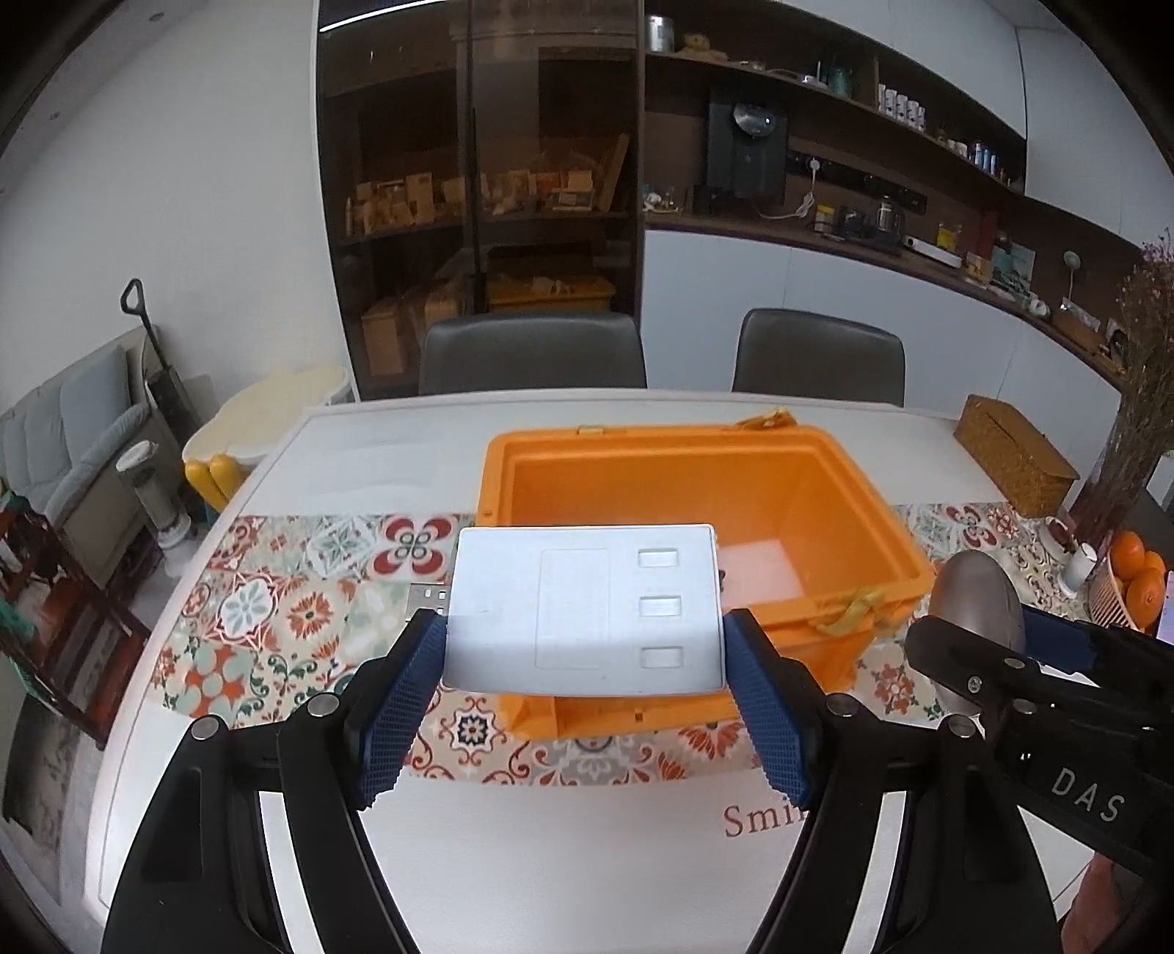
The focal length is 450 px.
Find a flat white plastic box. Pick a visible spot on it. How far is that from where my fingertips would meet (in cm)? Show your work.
Where the fingertips would meet: pixel (581, 617), depth ≈ 13.1 cm
Flat white plastic box: pixel (585, 610), depth ≈ 11.6 cm
Forward = object depth - fingertip depth = 11.6 - 13.1 = -1.5 cm
Right of the fingertips ≈ 0.1 cm
Down from the fingertips ≈ -0.6 cm
Distance = sqrt(forward^2 + right^2 + down^2) = sqrt((-1.5)^2 + 0.1^2 + (-0.6)^2) = 1.6 cm
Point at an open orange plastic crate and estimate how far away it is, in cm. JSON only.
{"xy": [867, 515], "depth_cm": 29.4}
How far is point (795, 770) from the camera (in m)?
0.062
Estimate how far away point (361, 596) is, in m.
0.405
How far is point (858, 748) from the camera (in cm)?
5.8
